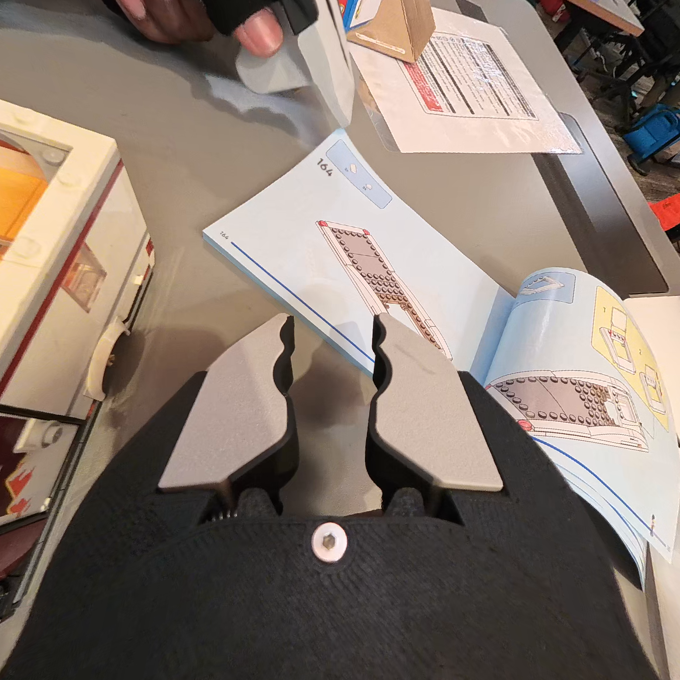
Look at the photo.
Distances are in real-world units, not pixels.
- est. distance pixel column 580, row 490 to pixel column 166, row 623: 0.164 metres
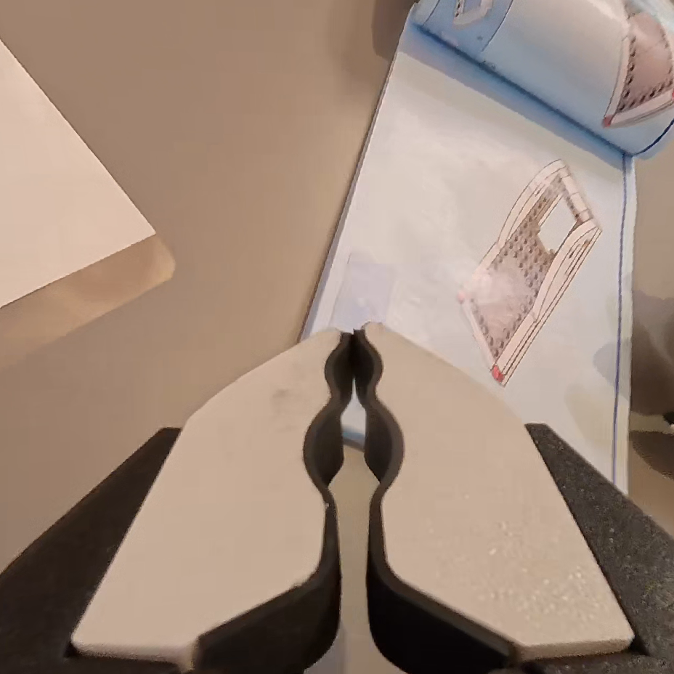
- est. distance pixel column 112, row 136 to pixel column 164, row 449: 0.129 metres
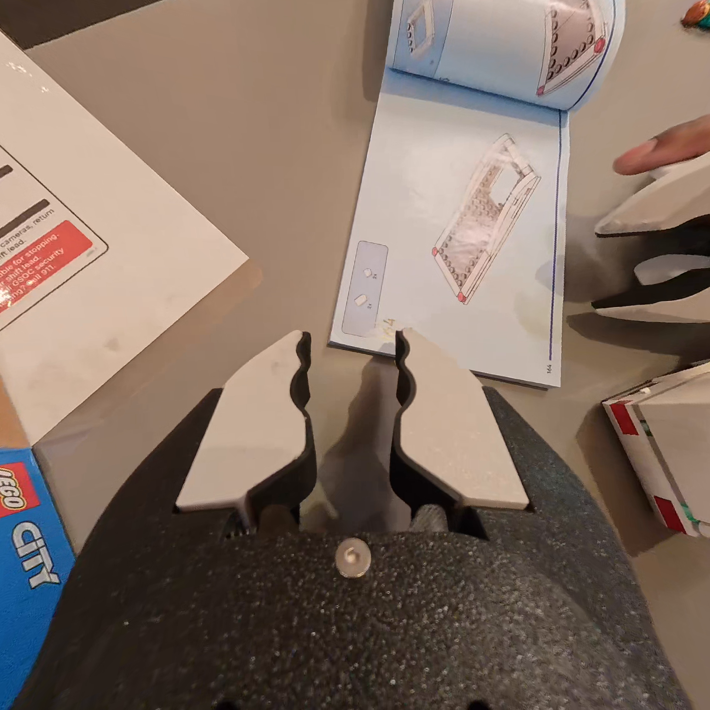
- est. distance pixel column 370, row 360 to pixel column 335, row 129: 0.145 metres
